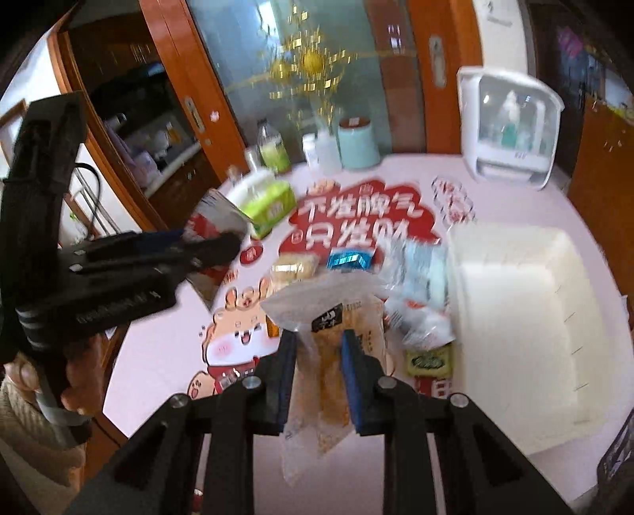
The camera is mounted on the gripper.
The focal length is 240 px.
(1) Of the surface at x=233, y=287 and the surface at x=307, y=411, which lies nearer to the camera?
Solution: the surface at x=307, y=411
(2) How far does the surface at x=489, y=375 lie from the point of view of this shot?
Solution: 24.3 cm
(3) Please tell me the depth of the surface at x=336, y=350 as seen from the camera.
Solution: 12.0 cm
(4) The surface at x=278, y=209 or the surface at x=330, y=425: which one is nearer the camera?
Solution: the surface at x=330, y=425
(5) Guess how far the surface at x=458, y=213 is from the lens.
Solution: 44.1 cm
(6) need distance the surface at x=458, y=213 to the surface at x=336, y=350
Solution: 46.2 cm
(7) Not the pixel distance, the real one: how far is the surface at x=330, y=425 from the surface at x=278, y=209?
Solution: 49.3 cm
